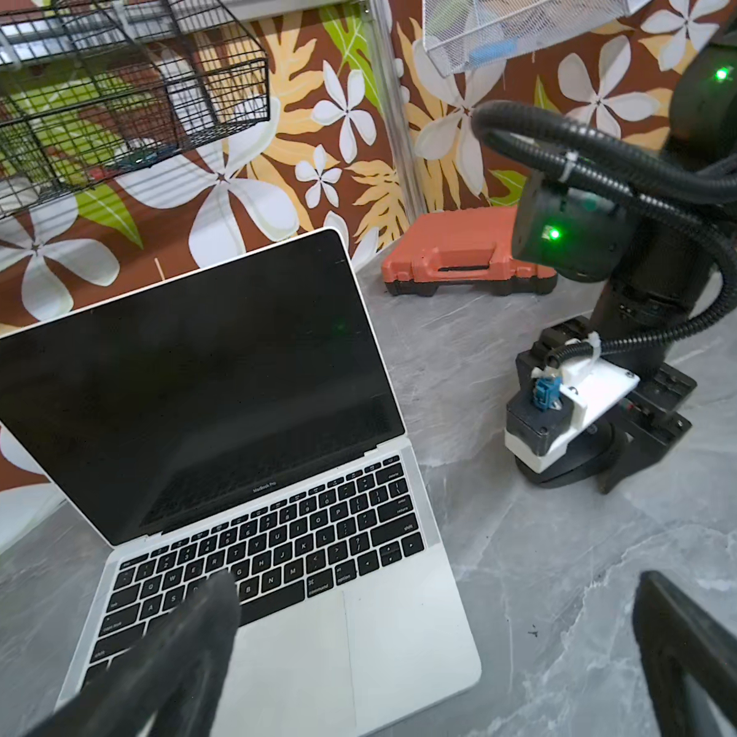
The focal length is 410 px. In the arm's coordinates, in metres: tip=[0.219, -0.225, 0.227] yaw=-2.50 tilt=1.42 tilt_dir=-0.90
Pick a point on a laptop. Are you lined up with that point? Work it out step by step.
Laptop: at (198, 403)
Where the gripper would land if lowered vertically: below the picture
Offset right in the picture ≈ -0.226 m
Offset up in the picture ≈ 0.227 m
Picture right, in the arm's axes = (cos(yaw), sin(yaw)) = (cos(-2.50), sin(-2.50)) = (-0.801, -0.598)
Picture up, in the arm's axes = (-sin(yaw), cos(yaw)) = (0.598, -0.801)
Move = offset right × picture right + offset up × picture up = -0.226 × (-0.801, -0.598) + 0.227 × (0.598, -0.801) = (0.317, -0.047) m
Goal = tip + move = (0.219, -0.225) + (0.317, -0.047) = (0.536, -0.272) m
Length of the move = √(0.317² + (-0.047)²) = 0.320 m
Lined up (within 0.02 m)? 0.320 ≥ 0.02, so no
